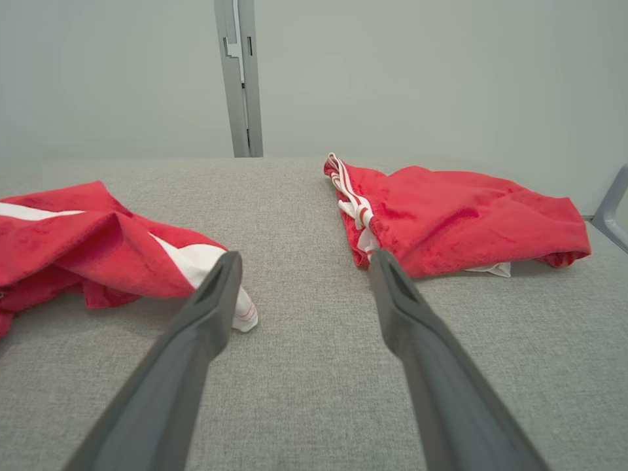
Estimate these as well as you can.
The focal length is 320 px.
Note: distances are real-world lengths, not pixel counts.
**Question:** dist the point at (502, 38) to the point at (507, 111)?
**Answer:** 6.3 inches

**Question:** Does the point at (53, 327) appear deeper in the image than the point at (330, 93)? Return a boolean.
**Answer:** false

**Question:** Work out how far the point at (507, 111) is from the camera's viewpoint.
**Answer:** 30.3 inches

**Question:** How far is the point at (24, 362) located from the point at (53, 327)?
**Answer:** 1.1 inches

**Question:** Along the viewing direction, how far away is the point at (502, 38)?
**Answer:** 27.0 inches

